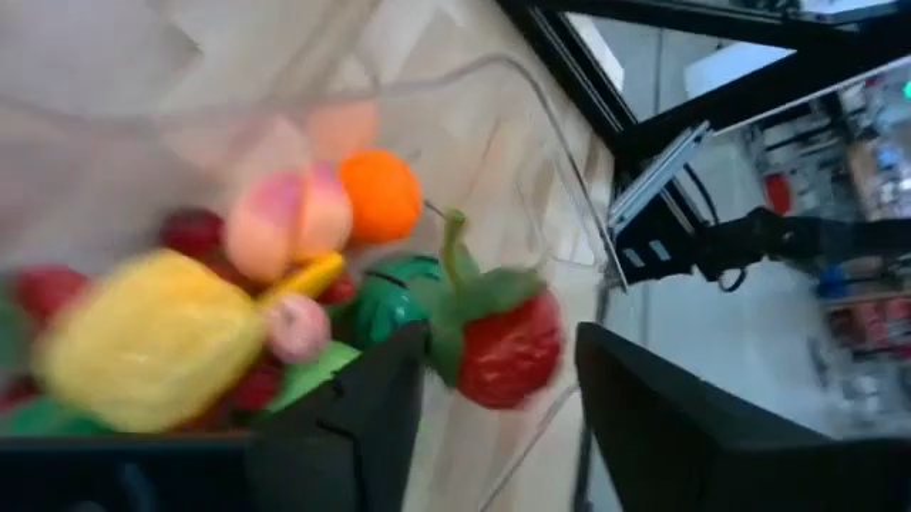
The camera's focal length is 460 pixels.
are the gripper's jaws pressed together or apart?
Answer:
apart
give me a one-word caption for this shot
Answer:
produce
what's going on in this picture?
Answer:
a black gripper is reaching over a pile of colourful toy fruit and veg in a clear container, with a red piece with green leaves between its fingers.
